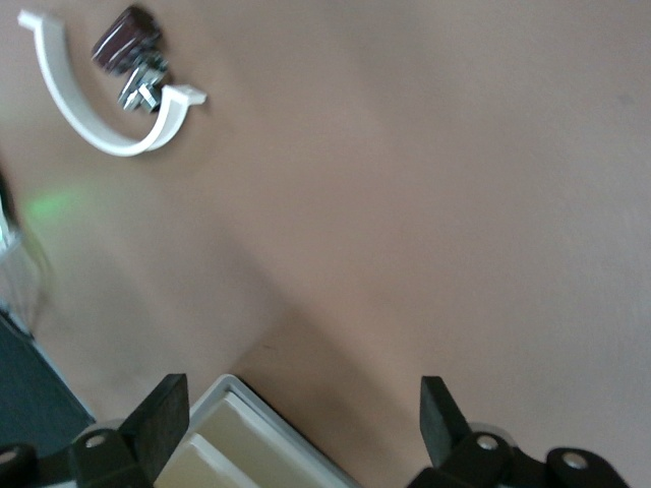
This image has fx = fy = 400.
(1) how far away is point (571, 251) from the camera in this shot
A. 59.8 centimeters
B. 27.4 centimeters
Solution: B
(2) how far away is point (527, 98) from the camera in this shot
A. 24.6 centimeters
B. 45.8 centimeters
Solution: A
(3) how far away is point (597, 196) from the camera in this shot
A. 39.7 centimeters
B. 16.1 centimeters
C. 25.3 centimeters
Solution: C
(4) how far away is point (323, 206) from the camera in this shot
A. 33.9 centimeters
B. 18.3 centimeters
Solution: A
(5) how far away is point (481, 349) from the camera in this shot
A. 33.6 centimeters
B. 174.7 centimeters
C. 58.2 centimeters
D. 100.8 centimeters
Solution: A
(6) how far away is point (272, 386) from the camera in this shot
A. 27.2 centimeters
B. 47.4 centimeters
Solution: B
